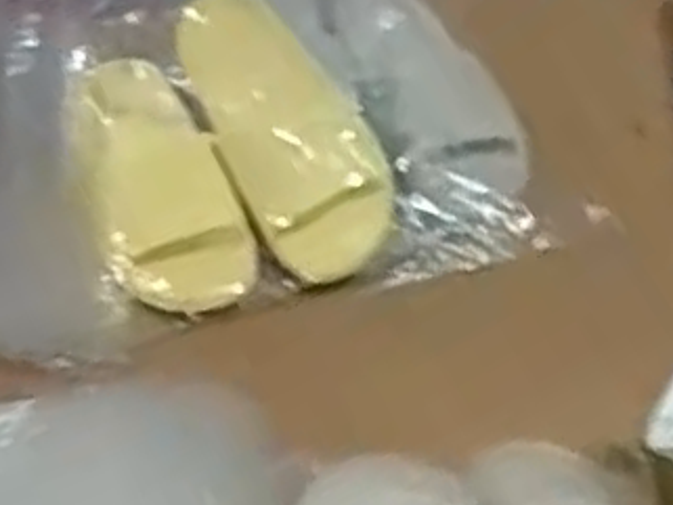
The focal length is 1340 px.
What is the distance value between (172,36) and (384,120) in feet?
0.553

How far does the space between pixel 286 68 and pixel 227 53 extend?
5.2 cm

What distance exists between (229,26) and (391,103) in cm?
13.3

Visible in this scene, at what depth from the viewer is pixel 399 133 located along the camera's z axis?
0.997 m

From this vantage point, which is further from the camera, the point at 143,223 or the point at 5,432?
the point at 143,223

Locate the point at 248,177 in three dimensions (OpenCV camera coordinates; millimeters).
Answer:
(-61, -52, 919)

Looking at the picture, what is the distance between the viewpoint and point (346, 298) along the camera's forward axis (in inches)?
36.06

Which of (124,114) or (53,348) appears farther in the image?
(124,114)

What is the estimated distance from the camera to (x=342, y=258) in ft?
2.989

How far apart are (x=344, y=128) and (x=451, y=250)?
0.378ft

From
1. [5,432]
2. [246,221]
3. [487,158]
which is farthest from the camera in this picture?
[487,158]

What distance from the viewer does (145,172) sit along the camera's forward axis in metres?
0.926

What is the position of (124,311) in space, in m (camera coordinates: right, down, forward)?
(-0.141, 0.039, 0.899)

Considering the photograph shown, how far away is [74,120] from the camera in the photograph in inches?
39.99

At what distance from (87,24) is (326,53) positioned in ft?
0.615

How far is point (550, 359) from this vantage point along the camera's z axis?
0.973 meters

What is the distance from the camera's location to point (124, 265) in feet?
2.971

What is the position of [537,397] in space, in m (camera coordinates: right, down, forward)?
(0.144, 0.103, 0.975)

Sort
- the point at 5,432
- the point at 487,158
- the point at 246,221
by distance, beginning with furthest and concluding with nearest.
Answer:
the point at 487,158, the point at 246,221, the point at 5,432

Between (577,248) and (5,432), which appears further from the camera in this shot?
(577,248)

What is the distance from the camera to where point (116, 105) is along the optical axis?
100.5 cm

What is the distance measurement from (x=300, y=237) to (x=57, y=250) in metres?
0.166

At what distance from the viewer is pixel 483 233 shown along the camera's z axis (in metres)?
0.951
